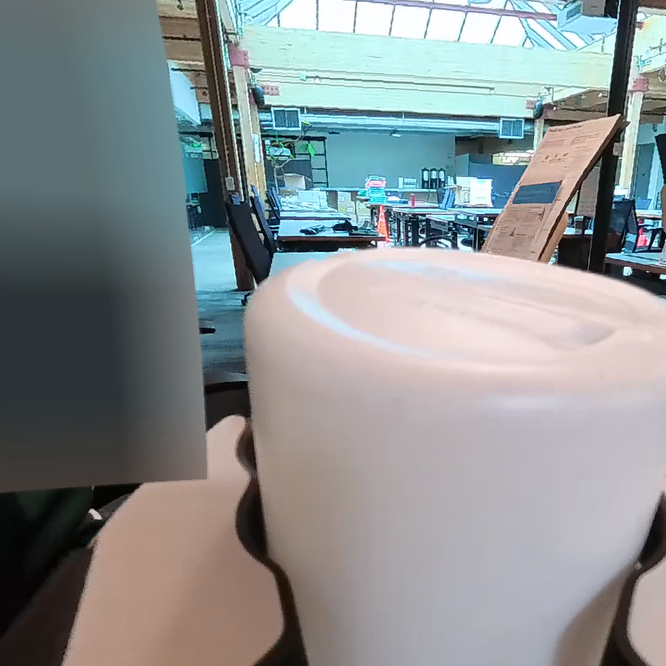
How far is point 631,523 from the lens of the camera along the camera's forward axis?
7.4cm

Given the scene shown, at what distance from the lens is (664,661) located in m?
0.056

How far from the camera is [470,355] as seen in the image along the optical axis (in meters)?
0.071

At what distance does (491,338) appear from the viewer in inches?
3.11

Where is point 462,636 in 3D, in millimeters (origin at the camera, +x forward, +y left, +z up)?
(75, -19, -45)

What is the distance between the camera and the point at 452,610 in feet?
0.242

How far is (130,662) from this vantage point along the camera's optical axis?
0.229 feet

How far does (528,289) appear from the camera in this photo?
9.6 cm

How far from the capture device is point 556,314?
8.7 cm

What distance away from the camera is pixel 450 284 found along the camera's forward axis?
0.098 metres
